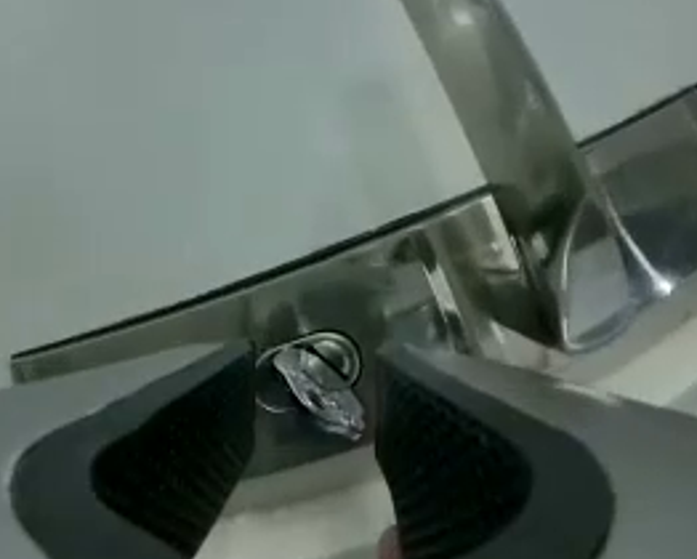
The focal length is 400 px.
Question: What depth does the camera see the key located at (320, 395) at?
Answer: 5.6 inches

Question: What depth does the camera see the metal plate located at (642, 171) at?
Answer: 5.6 inches

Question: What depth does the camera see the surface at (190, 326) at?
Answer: 5.7 inches

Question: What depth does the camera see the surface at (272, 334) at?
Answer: 5.6 inches

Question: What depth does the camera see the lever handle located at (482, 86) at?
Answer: 3.2 inches

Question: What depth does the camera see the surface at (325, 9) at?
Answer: 5.6 inches

